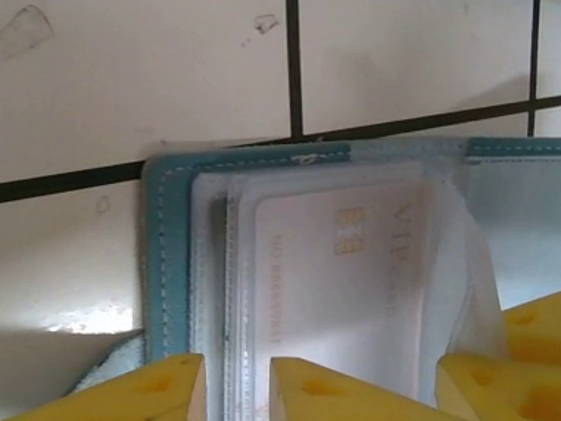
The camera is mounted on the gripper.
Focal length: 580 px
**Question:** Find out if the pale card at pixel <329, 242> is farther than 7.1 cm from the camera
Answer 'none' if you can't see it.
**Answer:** yes

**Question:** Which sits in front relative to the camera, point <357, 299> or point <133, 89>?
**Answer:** point <133, 89>

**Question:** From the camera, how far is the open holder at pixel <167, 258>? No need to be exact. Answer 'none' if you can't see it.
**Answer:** 13 cm

